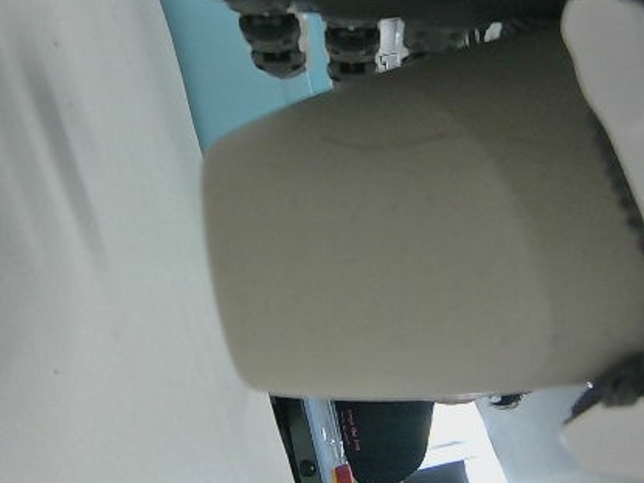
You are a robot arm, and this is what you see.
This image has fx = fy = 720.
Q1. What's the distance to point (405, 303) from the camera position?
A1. 12 cm.

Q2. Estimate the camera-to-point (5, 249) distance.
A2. 21 cm.

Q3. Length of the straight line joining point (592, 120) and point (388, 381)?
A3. 5 cm.

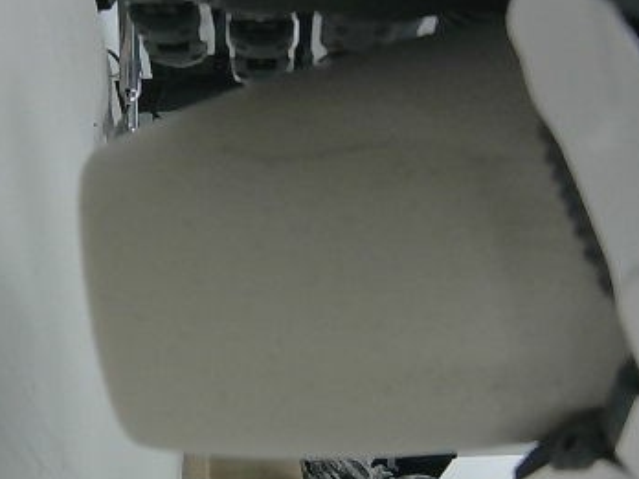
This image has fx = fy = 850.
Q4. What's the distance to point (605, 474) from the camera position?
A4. 10 cm.

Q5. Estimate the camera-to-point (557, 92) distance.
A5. 8 cm.

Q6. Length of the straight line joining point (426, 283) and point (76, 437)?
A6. 52 cm.

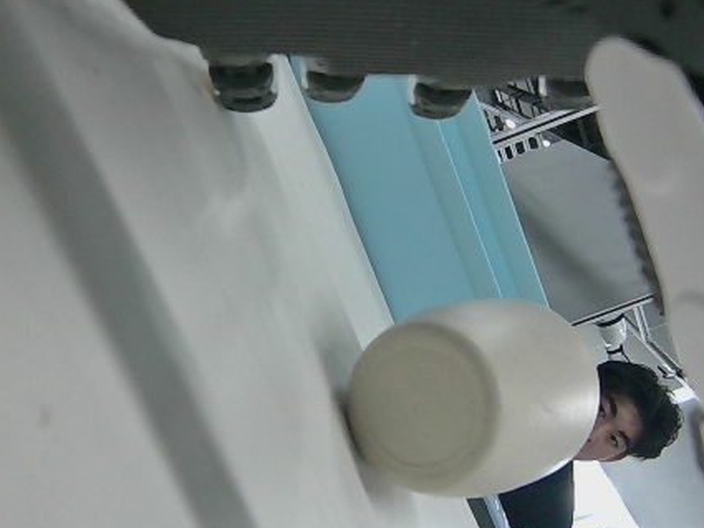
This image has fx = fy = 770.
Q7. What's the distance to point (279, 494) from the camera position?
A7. 16 cm.

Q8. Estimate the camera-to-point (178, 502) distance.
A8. 11 cm.

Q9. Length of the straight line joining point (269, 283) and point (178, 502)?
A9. 11 cm.

